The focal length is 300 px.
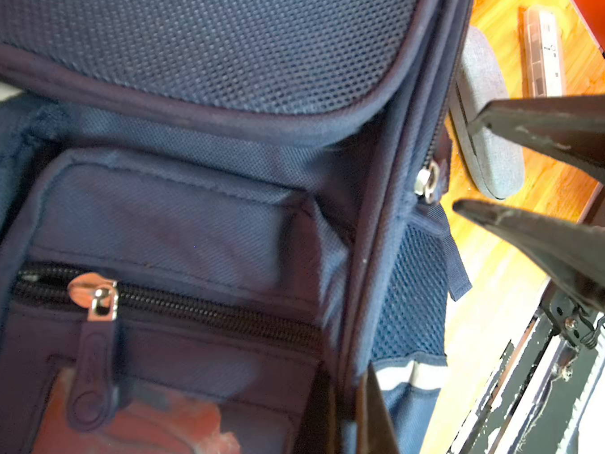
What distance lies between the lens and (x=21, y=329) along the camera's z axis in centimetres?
11.2

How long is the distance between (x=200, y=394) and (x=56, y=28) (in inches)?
4.30

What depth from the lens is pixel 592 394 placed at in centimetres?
31.2

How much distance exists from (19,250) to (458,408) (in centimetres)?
32.1

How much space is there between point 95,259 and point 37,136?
4.0cm

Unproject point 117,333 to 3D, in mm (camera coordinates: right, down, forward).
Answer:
(-59, 32, 111)

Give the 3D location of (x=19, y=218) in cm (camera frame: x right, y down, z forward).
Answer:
(-8.5, -0.3, 10.4)

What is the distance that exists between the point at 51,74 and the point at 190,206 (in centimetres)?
4.6

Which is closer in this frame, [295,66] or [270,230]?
[295,66]

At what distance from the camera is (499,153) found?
0.254 meters

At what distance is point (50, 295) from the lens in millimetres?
110

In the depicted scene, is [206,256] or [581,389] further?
[581,389]

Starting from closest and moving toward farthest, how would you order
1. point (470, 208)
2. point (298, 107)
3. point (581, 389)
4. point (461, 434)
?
1. point (298, 107)
2. point (470, 208)
3. point (461, 434)
4. point (581, 389)

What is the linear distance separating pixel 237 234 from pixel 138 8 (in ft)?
0.215

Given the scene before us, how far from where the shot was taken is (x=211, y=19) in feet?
0.268

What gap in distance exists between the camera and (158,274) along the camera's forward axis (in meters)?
0.110

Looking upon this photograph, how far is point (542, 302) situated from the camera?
305 mm

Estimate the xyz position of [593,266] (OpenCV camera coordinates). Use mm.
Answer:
(84, 11, 77)

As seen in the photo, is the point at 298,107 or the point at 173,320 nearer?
the point at 298,107

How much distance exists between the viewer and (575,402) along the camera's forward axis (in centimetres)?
30.6

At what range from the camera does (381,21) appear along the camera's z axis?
0.079 m

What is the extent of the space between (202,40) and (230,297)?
76 millimetres

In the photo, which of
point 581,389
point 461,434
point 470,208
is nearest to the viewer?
point 470,208
